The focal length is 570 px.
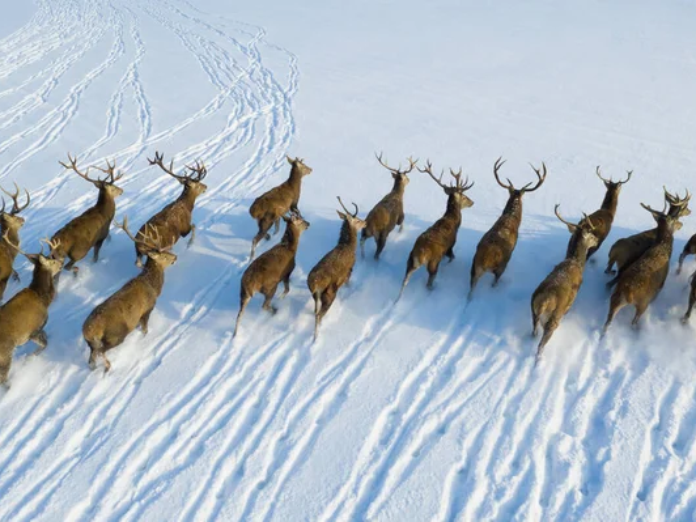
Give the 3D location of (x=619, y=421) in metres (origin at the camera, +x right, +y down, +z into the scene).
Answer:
(2.88, 1.71, 6.17)

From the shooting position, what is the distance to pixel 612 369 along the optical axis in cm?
678

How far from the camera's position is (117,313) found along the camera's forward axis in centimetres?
647

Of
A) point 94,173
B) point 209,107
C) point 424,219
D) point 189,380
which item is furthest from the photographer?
point 209,107

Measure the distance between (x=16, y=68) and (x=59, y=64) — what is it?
136 cm

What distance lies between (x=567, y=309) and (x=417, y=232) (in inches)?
131

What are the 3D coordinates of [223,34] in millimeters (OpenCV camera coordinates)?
(-5426, -9825, 24676)

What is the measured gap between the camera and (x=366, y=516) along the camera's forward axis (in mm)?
5308

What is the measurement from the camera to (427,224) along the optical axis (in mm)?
10054

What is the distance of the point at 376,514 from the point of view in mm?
5323

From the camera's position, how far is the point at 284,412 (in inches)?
248

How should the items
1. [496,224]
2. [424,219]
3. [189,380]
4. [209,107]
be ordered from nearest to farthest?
1. [189,380]
2. [496,224]
3. [424,219]
4. [209,107]

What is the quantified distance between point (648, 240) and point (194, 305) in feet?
20.9

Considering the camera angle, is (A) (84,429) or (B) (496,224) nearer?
(A) (84,429)

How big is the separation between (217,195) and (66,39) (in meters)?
16.4

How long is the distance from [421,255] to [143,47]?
1884 centimetres

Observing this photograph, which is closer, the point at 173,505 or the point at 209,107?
the point at 173,505

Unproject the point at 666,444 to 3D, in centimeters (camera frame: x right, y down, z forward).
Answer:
(325, 187, 594)

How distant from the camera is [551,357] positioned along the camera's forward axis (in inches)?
273

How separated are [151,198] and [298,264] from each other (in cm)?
395

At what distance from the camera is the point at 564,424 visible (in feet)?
20.3

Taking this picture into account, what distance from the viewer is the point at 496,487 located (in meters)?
5.54

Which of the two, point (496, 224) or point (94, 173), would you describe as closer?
point (496, 224)
